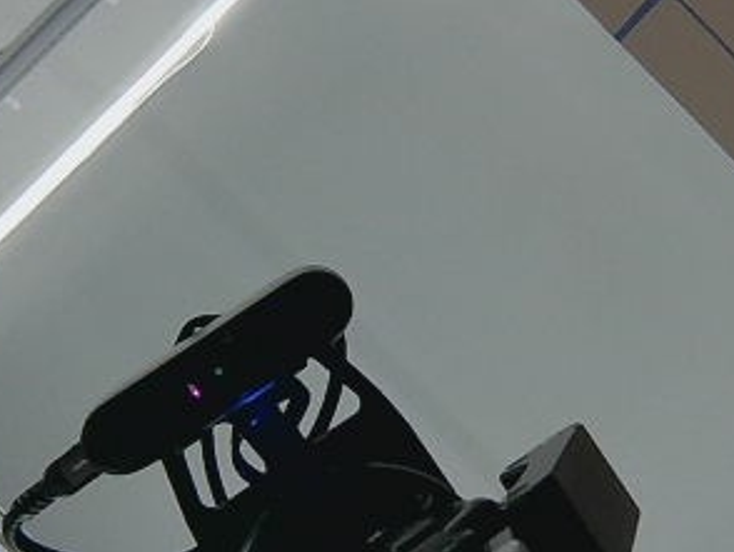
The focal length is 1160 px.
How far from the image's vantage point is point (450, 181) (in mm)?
2646

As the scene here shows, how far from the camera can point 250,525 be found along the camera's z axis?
0.321m

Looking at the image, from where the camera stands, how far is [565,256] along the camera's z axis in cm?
264.3

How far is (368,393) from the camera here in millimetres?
346

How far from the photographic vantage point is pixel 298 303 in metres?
0.332

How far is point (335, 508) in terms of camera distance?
0.997 ft

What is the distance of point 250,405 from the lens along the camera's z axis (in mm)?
332

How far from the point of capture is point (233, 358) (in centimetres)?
33.0
